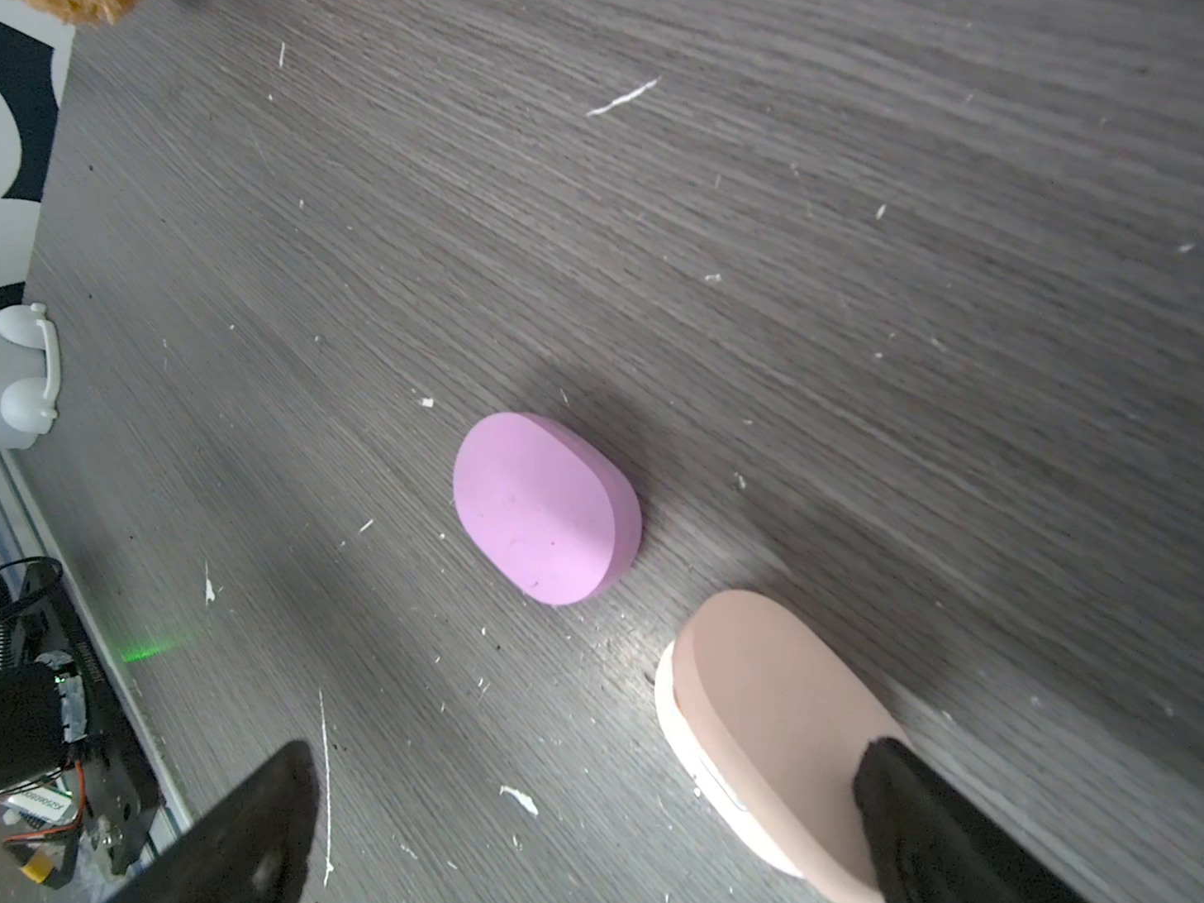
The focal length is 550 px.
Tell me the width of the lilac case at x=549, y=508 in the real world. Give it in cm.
6.0 cm
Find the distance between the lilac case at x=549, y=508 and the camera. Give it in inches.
6.0 in
